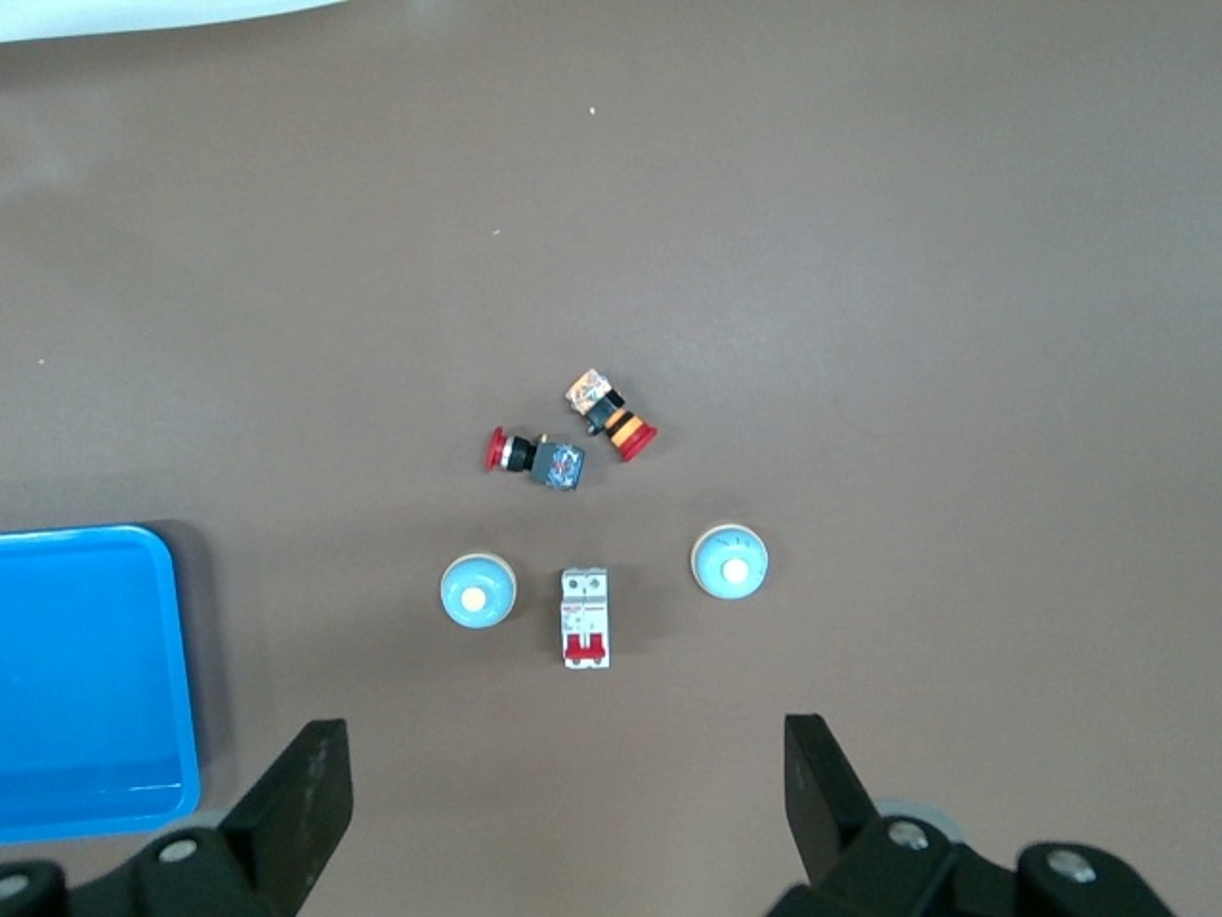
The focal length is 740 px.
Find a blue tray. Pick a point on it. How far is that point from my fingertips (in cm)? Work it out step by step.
Where the fingertips would meet: pixel (566, 730), depth ≈ 16.4 cm
Blue tray: pixel (100, 759), depth ≈ 64.7 cm
Ahead = object depth - fingertip depth = 64.7 - 16.4 = 48.3 cm
Right of the fingertips ≈ -44.5 cm
Down from the fingertips ≈ 20.4 cm
Distance = sqrt(ahead^2 + right^2 + down^2) = sqrt(48.3^2 + (-44.5)^2 + 20.4^2) = 68.8 cm
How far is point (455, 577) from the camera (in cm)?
60.6
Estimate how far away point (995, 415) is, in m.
0.629
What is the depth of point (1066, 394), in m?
0.627
